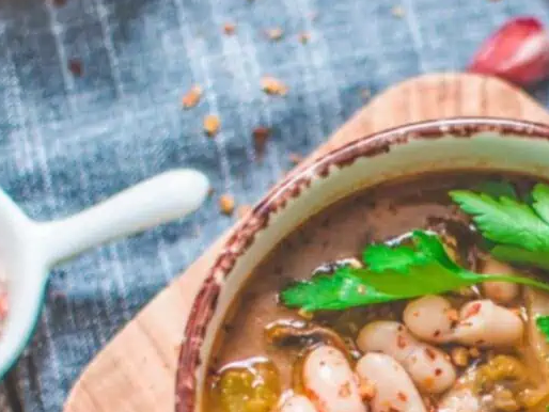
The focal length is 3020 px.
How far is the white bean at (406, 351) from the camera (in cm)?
74.3
